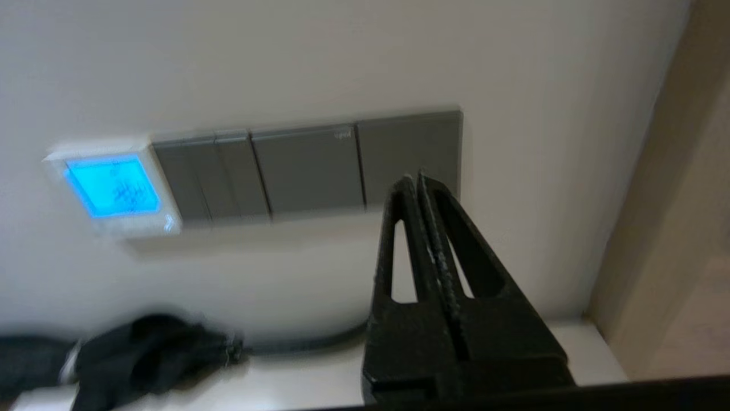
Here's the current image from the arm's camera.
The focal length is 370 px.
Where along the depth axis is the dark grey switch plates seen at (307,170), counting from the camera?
Approx. 31.3 centimetres
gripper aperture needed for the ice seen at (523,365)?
No ice in view
